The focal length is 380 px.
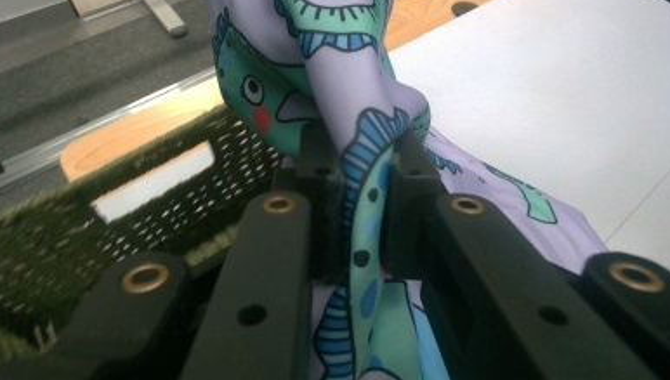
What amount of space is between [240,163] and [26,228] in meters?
0.138

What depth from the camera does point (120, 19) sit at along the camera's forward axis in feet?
4.697

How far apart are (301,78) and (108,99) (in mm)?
1362

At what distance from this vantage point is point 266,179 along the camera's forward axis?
1.096 ft

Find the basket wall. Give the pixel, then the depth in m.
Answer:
[63, 238], 0.226 m

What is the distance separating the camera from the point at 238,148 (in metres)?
0.277

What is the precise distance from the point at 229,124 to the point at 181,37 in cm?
138.4

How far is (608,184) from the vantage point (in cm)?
37.9

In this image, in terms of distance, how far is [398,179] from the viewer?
0.087 meters

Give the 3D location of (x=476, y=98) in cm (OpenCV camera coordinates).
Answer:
(15.9, -10.4, 42.6)

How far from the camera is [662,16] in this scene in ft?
1.775

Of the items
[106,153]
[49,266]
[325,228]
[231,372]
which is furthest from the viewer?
[106,153]

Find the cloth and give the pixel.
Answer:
[365,186]

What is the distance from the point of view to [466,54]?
46.4 centimetres

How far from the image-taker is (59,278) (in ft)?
0.819

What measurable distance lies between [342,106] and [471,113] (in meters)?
0.358

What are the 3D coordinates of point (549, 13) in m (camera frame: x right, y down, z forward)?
(0.297, -0.246, 0.523)

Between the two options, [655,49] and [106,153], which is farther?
[655,49]

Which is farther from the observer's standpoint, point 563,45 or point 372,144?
point 563,45
